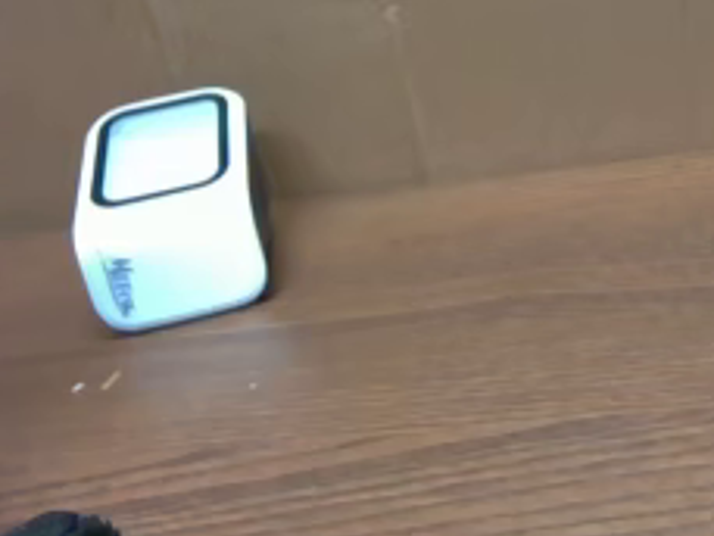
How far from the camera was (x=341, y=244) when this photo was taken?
24.15 inches

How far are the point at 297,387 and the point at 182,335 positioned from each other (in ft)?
0.332

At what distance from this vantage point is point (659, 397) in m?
0.405

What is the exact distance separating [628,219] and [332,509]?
0.799ft

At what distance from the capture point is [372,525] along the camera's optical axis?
0.390 m

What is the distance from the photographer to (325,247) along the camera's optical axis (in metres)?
0.615

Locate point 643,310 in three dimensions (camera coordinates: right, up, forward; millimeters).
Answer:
(134, -21, 465)

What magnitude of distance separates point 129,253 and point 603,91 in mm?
282

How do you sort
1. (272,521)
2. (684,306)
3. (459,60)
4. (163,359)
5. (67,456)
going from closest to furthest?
(272,521) → (684,306) → (67,456) → (163,359) → (459,60)

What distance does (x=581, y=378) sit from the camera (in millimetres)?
432

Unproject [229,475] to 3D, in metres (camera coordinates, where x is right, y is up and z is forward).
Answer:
(-0.049, -0.084, 0.444)

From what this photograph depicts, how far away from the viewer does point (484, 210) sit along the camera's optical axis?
1.981 ft

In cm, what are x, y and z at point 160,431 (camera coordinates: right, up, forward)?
(-8.3, -7.2, 48.8)

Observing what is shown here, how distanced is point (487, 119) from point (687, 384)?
273mm

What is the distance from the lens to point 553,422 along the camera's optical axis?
41.2 cm

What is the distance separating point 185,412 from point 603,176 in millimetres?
278

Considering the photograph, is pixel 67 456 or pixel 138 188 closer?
pixel 67 456

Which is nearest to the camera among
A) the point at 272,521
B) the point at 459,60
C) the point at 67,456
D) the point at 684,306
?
the point at 272,521

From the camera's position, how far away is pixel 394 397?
1.510 ft

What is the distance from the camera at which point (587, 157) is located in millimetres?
626

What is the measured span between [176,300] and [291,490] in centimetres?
17.4

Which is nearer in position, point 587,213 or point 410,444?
point 410,444
